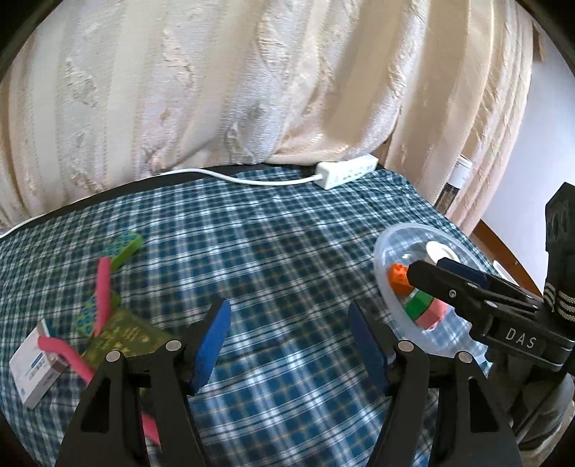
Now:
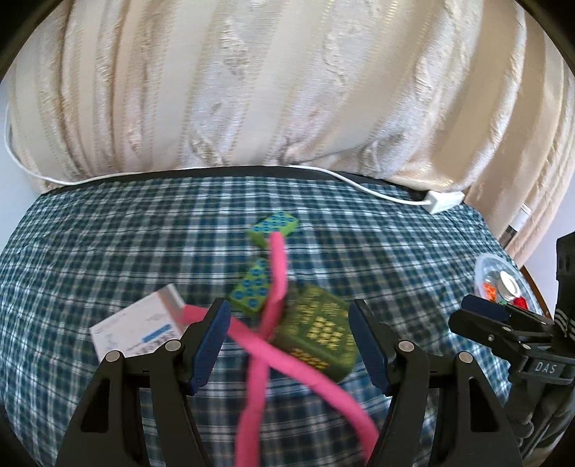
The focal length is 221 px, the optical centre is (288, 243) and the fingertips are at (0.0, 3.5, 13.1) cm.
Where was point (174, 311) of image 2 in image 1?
[44, 341]
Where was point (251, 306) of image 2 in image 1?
[86, 333]
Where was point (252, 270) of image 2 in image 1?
[92, 298]
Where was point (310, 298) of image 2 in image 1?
[115, 324]
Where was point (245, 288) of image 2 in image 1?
[85, 316]
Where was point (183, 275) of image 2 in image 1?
[56, 309]
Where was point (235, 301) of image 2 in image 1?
[78, 329]
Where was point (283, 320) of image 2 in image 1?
[90, 346]
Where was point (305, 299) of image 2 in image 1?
[111, 324]
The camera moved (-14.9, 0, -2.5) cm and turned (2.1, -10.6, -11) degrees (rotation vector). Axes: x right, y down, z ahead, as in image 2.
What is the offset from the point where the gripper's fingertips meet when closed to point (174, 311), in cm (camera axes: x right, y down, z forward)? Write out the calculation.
Same point in image 1: (44, 341)
Lens distortion: too large to triangulate
Depth by eye ≈ 16.8 cm
Right of the camera ≈ -9.9 cm
Down from the camera ≈ 5.9 cm
From the fingertips = (right, down, depth) − fingertips = (-9.9, 5.9, 16.8) − (0.0, 3.5, 13.1) = (-9.9, 2.4, 3.7) cm
Between the fingers? no
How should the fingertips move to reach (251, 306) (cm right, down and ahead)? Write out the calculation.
Same point in image 1: (86, 333)
Lens distortion: too large to triangulate
Depth by eye ≈ 19.2 cm
Right of the camera ≈ -3.3 cm
Down from the camera ≈ 5.8 cm
From the fingertips = (right, down, depth) − fingertips = (-3.3, 5.8, 19.2) − (0.0, 3.5, 13.1) = (-3.3, 2.3, 6.1) cm
Between the fingers? no
